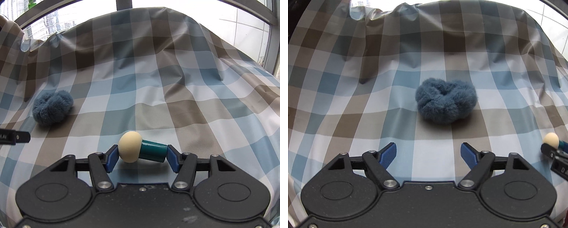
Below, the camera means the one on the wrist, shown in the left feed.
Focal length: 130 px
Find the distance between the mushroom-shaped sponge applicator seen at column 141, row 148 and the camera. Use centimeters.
That's 13.5 cm.
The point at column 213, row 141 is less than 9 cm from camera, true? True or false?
false
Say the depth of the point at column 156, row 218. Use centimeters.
Approximately 4.0 cm.
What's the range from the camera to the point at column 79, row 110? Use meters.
0.263 m.
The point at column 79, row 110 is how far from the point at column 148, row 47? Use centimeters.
The distance is about 25.8 cm.
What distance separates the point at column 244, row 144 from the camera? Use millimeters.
163 mm, roughly.
